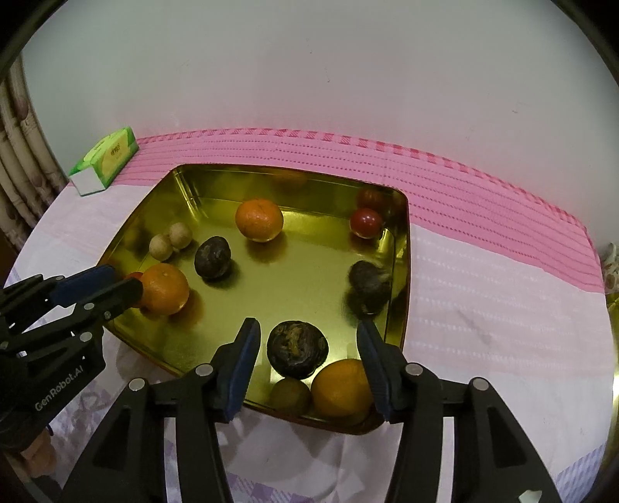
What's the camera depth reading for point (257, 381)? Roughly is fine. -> Around 15 cm.
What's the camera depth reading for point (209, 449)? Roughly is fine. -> Around 4 cm.
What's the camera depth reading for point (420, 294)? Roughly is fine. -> Around 18 cm.
